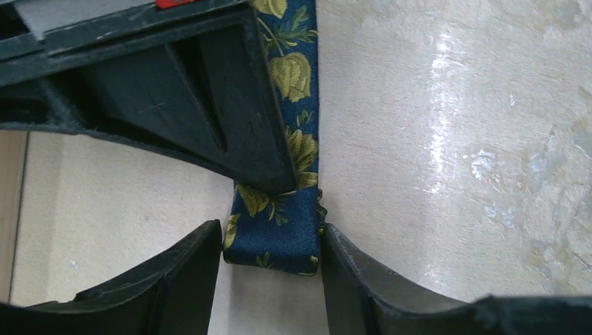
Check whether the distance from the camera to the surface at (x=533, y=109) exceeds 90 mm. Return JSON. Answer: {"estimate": true}
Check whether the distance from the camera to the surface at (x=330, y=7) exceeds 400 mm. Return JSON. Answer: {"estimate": false}
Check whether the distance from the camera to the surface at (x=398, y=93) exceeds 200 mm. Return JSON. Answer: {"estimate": false}
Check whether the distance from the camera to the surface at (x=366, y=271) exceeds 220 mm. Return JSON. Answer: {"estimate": false}
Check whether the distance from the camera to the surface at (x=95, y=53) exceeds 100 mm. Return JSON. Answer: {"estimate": false}
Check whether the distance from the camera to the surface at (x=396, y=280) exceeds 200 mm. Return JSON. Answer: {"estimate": false}
